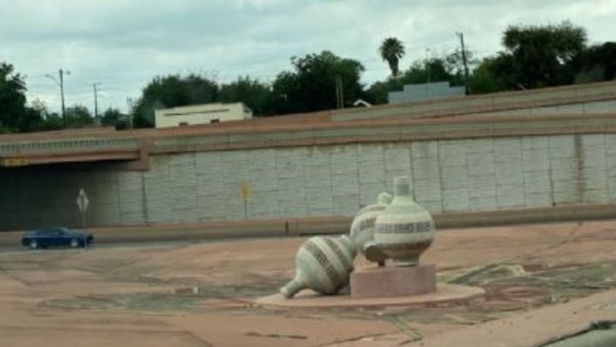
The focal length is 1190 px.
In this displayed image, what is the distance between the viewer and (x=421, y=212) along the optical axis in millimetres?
17874

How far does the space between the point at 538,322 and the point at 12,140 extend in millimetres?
65791

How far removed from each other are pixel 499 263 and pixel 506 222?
21.4m

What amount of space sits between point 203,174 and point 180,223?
151 inches

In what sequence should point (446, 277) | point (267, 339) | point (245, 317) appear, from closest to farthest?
point (267, 339) → point (245, 317) → point (446, 277)

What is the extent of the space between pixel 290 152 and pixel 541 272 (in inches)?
2014

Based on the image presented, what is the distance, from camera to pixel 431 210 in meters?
69.2

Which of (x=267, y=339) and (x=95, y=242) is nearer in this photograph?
(x=267, y=339)

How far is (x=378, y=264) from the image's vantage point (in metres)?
19.4

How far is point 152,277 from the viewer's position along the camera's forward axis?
29506mm

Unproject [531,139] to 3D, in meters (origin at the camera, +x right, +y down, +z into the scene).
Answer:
(12.93, -1.94, 69.25)

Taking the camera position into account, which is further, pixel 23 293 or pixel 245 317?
pixel 23 293

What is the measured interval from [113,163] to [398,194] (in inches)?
2359

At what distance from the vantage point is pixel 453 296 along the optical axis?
1764cm

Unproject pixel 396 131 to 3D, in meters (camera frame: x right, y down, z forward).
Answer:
(5.21, -2.49, 70.80)

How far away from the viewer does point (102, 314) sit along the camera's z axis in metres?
17.7

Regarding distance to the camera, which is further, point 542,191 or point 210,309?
point 542,191

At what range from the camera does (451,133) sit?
6993 cm

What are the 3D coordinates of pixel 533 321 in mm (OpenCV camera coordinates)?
(2441, 1605, 12933)

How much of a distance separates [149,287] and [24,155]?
166 ft

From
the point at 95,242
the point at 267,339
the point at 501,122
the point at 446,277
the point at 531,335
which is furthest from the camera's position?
the point at 501,122

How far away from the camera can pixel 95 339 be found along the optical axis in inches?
545

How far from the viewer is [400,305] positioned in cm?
1701
